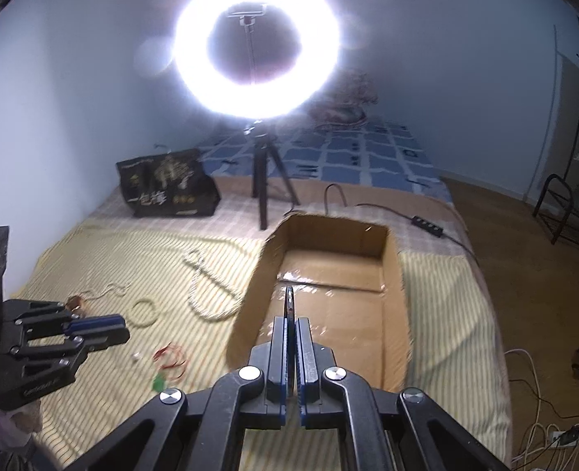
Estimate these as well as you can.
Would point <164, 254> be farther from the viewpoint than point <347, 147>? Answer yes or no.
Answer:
No.
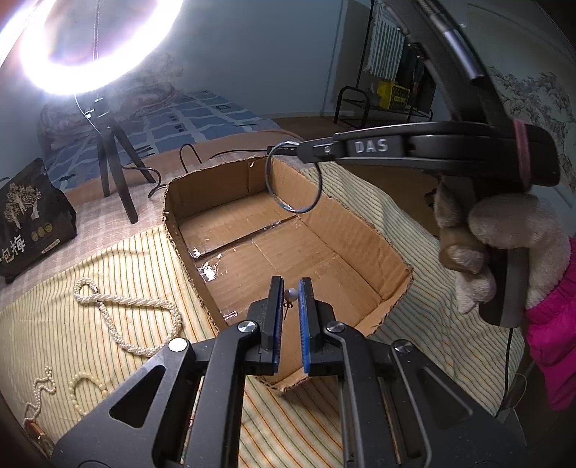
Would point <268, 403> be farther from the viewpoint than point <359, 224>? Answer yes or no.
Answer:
No.
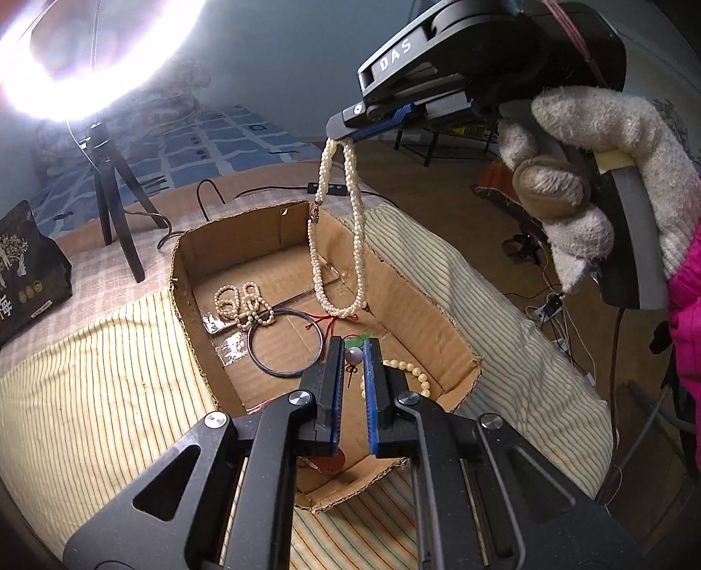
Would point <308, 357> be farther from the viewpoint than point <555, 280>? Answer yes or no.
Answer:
No.
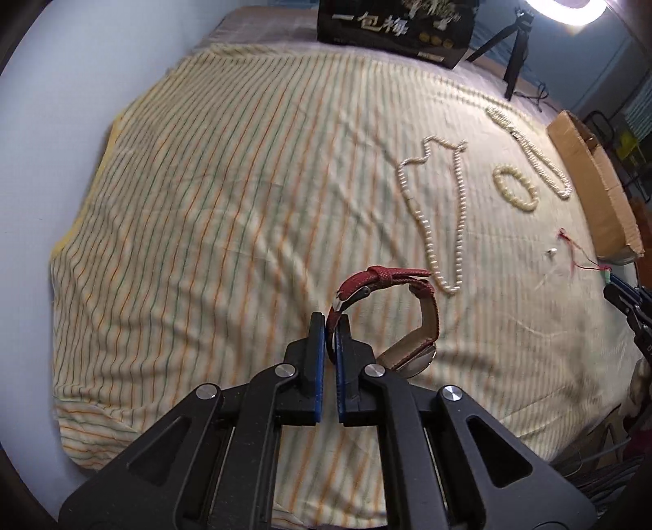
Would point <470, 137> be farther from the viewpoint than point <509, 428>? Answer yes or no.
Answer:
Yes.
